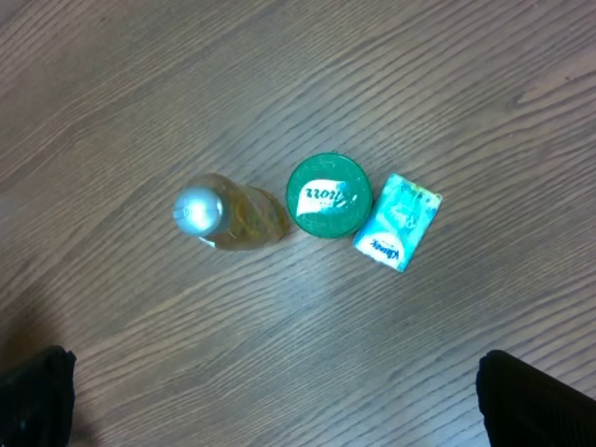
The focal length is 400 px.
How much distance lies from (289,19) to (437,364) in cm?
35.7

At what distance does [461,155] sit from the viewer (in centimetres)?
36.9

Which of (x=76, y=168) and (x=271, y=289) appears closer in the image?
(x=271, y=289)

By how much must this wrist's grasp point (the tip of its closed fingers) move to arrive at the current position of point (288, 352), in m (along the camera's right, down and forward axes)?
(-0.006, 0.091, 0.297)

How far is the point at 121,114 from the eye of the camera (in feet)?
1.382

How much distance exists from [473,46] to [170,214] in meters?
0.331

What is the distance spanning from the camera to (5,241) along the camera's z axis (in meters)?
0.442

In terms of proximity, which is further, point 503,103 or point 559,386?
point 503,103

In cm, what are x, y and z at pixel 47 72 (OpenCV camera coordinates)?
(-27.9, -16.8, 43.5)

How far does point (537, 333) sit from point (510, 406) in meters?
0.327

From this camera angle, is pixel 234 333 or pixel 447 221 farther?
pixel 234 333

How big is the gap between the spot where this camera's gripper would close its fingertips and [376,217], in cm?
26.8

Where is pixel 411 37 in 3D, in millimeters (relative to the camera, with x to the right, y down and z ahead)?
(106, -173, 377)

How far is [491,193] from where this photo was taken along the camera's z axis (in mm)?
365

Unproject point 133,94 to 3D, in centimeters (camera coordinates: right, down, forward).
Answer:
(-17.5, -13.6, 41.9)

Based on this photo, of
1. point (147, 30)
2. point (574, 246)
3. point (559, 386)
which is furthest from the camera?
point (147, 30)

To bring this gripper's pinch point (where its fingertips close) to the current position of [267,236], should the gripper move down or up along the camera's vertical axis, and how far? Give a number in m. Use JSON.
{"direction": "up", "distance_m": 0.024}

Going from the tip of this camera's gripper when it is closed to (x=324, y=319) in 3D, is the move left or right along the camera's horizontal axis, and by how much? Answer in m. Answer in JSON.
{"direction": "right", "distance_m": 0.028}

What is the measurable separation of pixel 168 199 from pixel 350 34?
243 millimetres

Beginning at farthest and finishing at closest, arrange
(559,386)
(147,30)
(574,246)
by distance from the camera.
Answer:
1. (147,30)
2. (574,246)
3. (559,386)

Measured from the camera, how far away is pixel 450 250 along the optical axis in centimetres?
37.0

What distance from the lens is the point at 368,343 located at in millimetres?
380

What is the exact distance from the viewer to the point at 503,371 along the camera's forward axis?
0.284 ft

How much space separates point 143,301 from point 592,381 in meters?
0.424

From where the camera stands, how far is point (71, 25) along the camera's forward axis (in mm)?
431

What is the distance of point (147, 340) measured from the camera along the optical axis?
1.363 ft

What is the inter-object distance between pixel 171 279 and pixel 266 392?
0.484 ft
